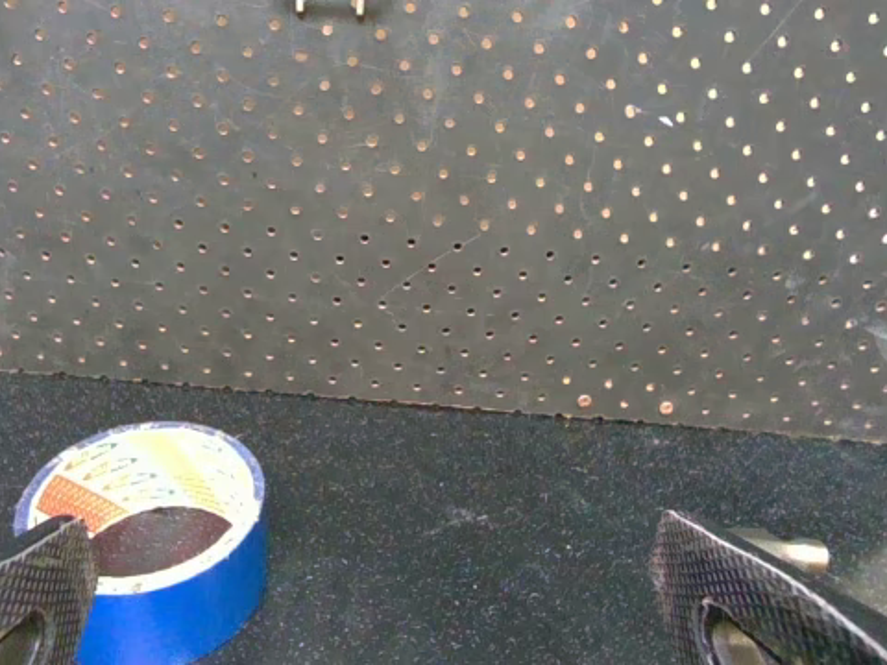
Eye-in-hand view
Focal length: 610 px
What is the distance that the fingertips are from the tape roll near (161, 483)? Use metres. Leave out the unit.
0.222

Give me the fingertip distance to the pegboard near (592, 205). Use metres. Leave out the unit.
0.269

